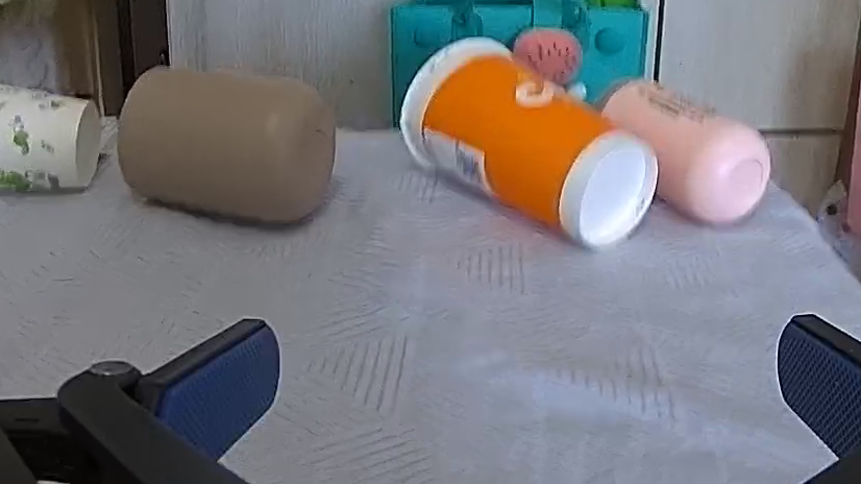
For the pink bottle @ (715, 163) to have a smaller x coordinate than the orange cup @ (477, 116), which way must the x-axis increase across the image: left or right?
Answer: Left
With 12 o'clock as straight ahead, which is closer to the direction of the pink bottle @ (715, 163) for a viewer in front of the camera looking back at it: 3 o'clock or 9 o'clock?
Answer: 9 o'clock
